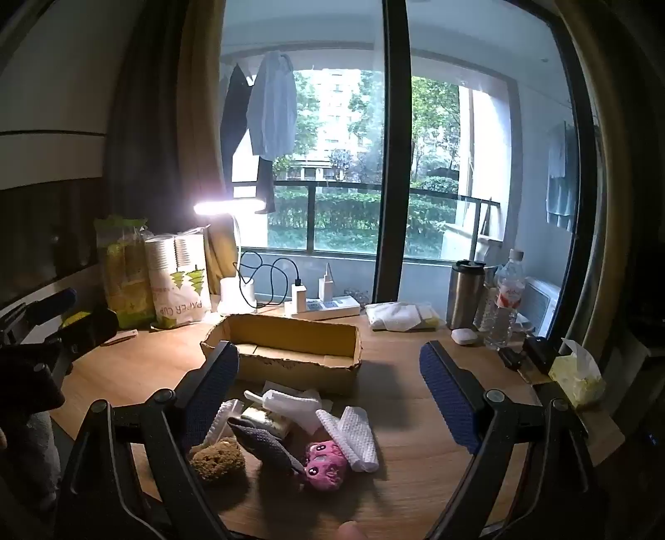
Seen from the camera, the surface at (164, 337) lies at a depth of 47 centimetres.
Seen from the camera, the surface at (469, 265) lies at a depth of 54 centimetres.
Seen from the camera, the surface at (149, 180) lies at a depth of 54 centimetres.
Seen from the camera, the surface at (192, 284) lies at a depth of 53 centimetres.
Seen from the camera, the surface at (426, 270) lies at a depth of 201 centimetres.
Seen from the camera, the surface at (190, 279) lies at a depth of 52 centimetres.
